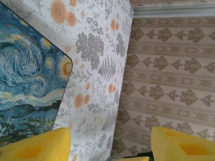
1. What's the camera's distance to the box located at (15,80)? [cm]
16.0 cm.
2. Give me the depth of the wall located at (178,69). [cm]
69.6 cm.
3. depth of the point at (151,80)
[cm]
73.4 cm.
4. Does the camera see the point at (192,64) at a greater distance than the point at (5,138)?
Yes.
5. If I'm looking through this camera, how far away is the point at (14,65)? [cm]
15.6 cm.
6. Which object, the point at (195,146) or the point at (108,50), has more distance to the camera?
The point at (108,50).
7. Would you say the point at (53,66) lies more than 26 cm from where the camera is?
No.
